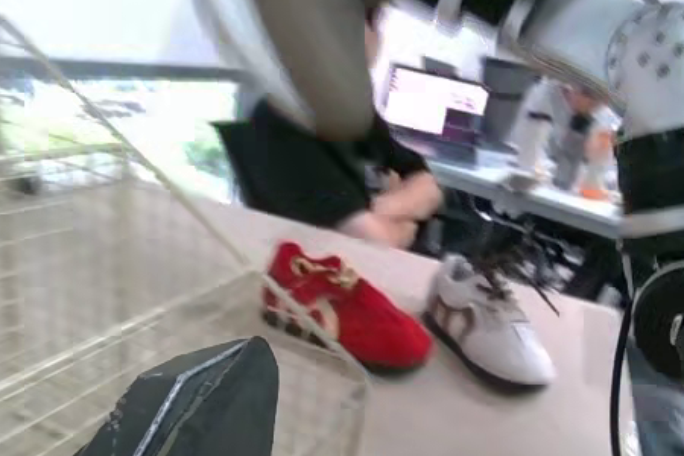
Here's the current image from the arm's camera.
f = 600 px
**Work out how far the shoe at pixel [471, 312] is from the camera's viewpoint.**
51.1 centimeters

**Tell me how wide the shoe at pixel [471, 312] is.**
6.7 centimeters

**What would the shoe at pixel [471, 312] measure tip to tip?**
14.0 centimeters

